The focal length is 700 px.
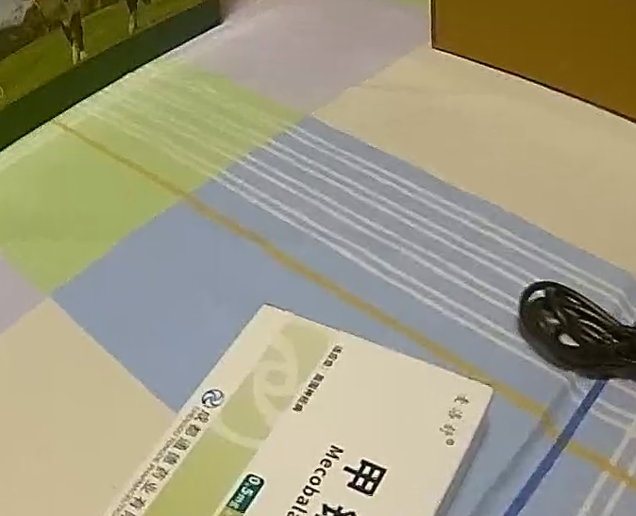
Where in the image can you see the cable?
(603,341)

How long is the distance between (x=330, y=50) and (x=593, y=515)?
282mm

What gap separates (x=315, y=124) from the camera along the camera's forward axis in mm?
320

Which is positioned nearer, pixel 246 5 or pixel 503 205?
pixel 503 205

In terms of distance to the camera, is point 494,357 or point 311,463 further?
point 494,357

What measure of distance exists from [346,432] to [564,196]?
0.16 metres

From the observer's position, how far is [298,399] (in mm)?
177

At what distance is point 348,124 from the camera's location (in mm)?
320

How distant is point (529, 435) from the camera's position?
19.5 cm

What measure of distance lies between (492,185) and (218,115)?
133 millimetres

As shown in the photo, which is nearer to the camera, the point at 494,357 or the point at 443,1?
the point at 494,357

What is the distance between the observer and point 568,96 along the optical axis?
0.34 metres

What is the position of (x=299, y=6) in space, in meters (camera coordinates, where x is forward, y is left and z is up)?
(0.428, 0.010, 0.161)

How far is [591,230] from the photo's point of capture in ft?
0.86

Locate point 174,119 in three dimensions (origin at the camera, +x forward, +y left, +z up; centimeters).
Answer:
(33.2, 6.8, 6.8)

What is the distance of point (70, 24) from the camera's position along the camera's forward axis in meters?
0.33

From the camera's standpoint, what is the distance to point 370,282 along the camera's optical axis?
244mm

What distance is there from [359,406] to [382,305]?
6.4cm
